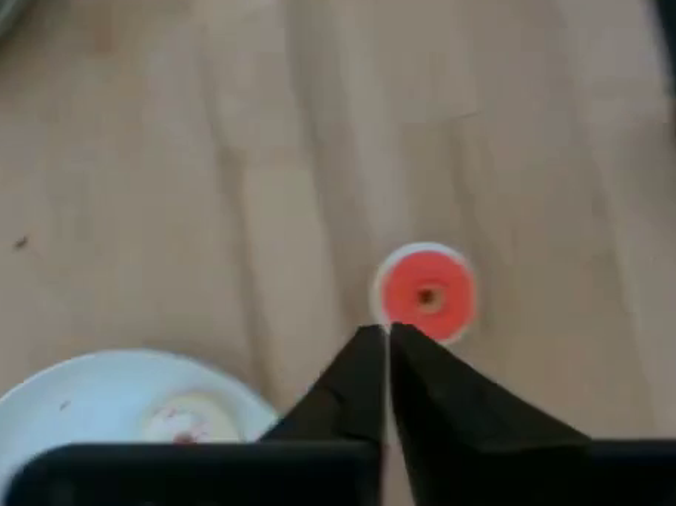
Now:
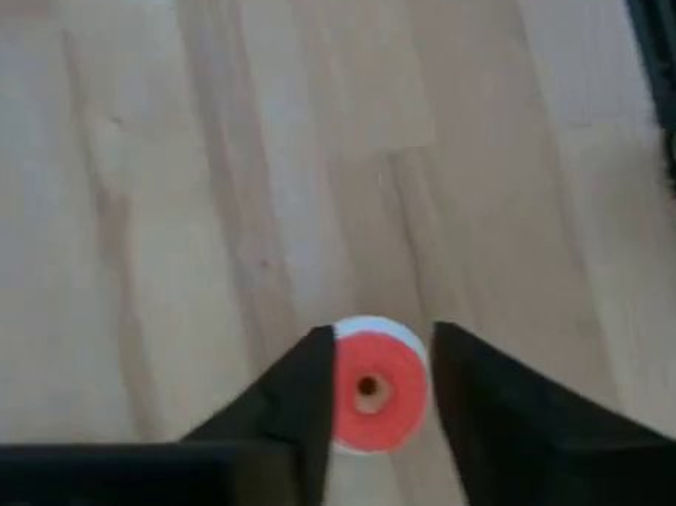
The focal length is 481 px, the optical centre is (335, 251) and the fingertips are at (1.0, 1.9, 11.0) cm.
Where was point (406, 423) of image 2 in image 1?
[459, 321]
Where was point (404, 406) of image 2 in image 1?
[454, 305]
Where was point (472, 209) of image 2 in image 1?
[511, 163]
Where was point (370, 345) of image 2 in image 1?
[429, 263]
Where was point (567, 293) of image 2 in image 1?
[588, 233]
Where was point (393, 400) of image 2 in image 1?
[446, 301]
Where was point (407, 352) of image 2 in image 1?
[458, 268]
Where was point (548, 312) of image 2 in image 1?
[571, 247]
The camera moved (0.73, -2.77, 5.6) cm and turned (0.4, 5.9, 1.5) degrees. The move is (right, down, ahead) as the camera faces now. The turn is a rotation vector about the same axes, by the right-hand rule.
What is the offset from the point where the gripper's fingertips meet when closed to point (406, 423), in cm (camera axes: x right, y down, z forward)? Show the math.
Same point in image 1: (459, 321)
Lens distortion: small
Corrected for the turn = (459, 321) rotated by (-0.4, -5.9, -1.5) degrees = (409, 320)
Shift in y = 320 - 423 = -103 px
Pixels from centre = 320 - 251 = 69 px
Depth = (focal length * move down - pixels from centre * move ahead) / shift = (481 * (-2.77) - 69 * 5.6) / (-103) = (-1332.37 - 386.4) / (-103) = -1718.77 / (-103) = 16.7 cm
Right of the camera = (x - centre x) * depth / focal length = (406 - 335) * 16.7 / 481 = 2.5 cm
Down from the camera = (y - centre y) * depth / focal length = (423 - 251) * 16.7 / 481 = 6.0 cm
Offset = (right, down, depth) - fingertips = (2.5, 6.0, 16.7) - (1.0, 1.9, 11.0) = (1.5, 4.1, 5.7) cm
Would the fingertips close on that exact spot? no
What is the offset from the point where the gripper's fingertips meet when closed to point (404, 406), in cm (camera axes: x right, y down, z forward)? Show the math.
Same point in image 1: (454, 305)
Lens distortion: small
Corrected for the turn = (454, 305) rotated by (-0.4, -5.9, -1.5) degrees = (404, 305)
Shift in y = 305 - 406 = -101 px
Pixels from centre = 305 - 251 = 54 px
Depth = (focal length * move down - pixels from centre * move ahead) / shift = (481 * (-2.77) - 54 * 5.6) / (-101) = (-1332.37 - 302.4) / (-101) = -1634.77 / (-101) = 16.2 cm
Right of the camera = (x - centre x) * depth / focal length = (404 - 335) * 16.2 / 481 = 2.3 cm
Down from the camera = (y - centre y) * depth / focal length = (406 - 251) * 16.2 / 481 = 5.2 cm
Offset = (right, down, depth) - fingertips = (2.3, 5.2, 16.2) - (1.0, 1.9, 11.0) = (1.3, 3.3, 5.2) cm
Would the fingertips close on that exact spot? no
